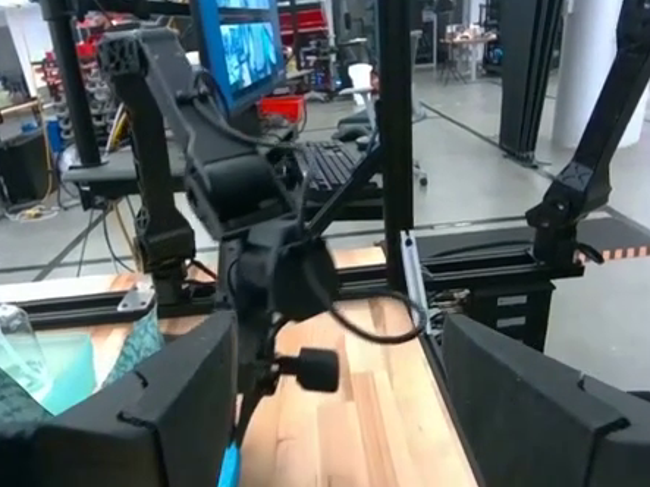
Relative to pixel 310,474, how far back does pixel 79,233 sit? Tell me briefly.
Pixel 79,233 is farther by 261.4 cm.
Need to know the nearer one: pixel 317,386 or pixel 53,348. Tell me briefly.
That would be pixel 317,386.
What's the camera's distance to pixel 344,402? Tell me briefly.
Its depth is about 52.2 cm.
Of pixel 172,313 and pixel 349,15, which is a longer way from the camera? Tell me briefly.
That's pixel 349,15.
